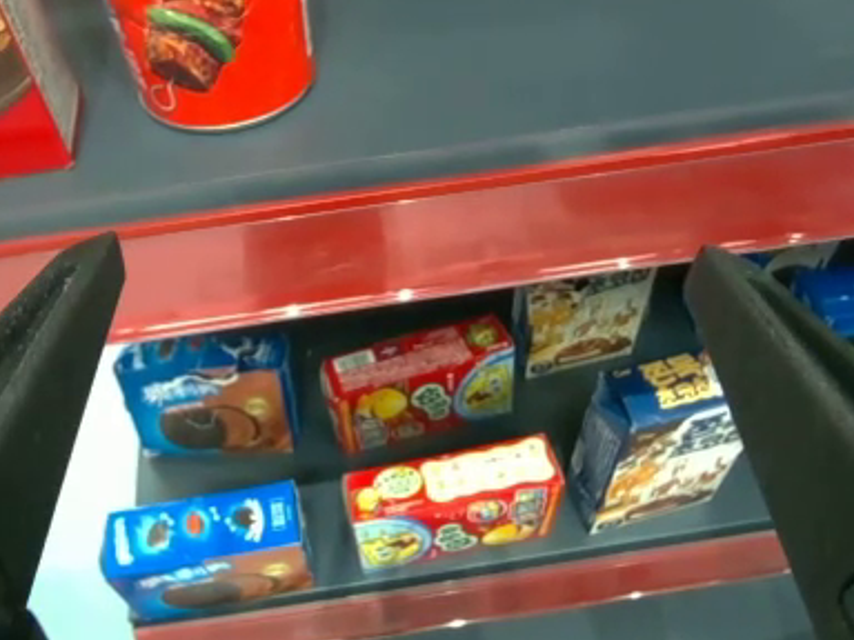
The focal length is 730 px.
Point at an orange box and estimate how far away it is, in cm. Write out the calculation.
Position in the image: (443, 505)
Edges: (352, 524), (564, 480)
Size in pixels = √((564 − 352)² + (524 − 480)²) = 217 px
Physical size ≈ 14.8 cm
Distance from the camera = focal length × physical size ÷ size in pixels = 730 × 14.8 ÷ 217 = 49.8 cm
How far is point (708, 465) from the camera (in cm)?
50.8
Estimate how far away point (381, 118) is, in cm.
25.0
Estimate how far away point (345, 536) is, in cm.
55.8
